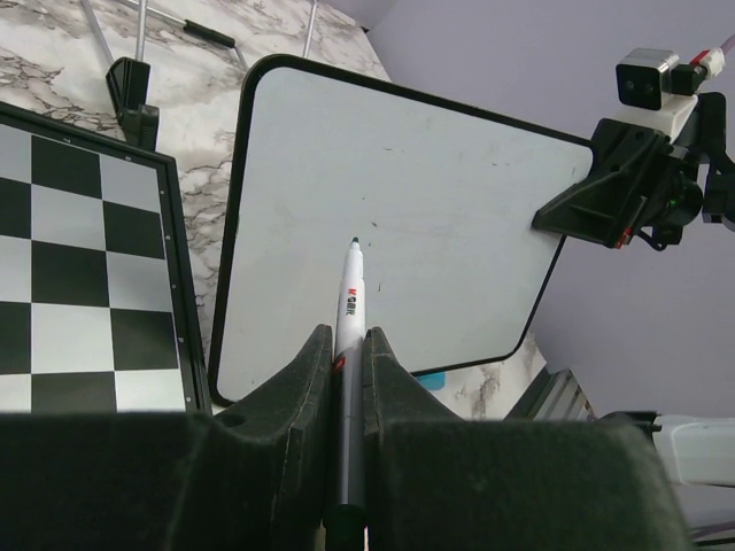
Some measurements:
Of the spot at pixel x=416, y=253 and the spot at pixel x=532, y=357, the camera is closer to the spot at pixel x=416, y=253.
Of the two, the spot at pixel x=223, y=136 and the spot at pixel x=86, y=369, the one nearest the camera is the spot at pixel x=86, y=369.
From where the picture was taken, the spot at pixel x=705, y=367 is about 66.5 cm away.
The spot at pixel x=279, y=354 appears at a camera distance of 29.1 cm.
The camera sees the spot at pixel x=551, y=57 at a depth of 71.7 cm.
